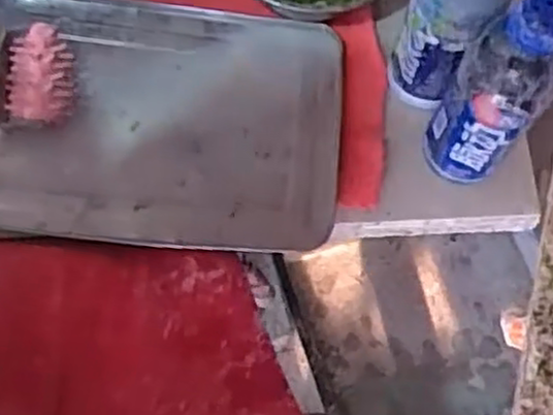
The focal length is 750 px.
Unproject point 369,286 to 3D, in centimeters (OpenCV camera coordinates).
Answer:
(11.5, 9.7, 92.8)

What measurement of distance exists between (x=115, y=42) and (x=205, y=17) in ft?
0.29

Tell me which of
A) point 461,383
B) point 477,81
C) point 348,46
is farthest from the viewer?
point 461,383

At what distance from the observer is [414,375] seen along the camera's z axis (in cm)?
89.5

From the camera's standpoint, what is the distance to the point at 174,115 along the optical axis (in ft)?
2.23

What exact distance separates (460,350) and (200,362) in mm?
384

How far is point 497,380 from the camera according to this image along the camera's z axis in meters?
0.90

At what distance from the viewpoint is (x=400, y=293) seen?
0.93 meters

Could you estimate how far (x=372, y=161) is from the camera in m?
0.65

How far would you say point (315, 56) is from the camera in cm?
71.1

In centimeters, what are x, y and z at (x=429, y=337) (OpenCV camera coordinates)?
(18.5, 15.7, 91.2)

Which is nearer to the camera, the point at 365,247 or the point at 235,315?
the point at 235,315

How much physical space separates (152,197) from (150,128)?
0.07 m

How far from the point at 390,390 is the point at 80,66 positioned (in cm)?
50.6

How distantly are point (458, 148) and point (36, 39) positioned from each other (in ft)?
1.22

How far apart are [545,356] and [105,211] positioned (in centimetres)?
36.7

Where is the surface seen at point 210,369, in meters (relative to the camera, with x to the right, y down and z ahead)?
(-0.057, 0.140, 0.650)

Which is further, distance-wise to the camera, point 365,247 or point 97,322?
point 365,247

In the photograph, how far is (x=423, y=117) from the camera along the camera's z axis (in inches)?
27.12

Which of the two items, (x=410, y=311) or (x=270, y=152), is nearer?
(x=270, y=152)

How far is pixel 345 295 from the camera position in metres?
0.92

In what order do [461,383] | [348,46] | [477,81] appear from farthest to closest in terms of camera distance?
1. [461,383]
2. [348,46]
3. [477,81]

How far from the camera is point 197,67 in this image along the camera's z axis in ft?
2.29
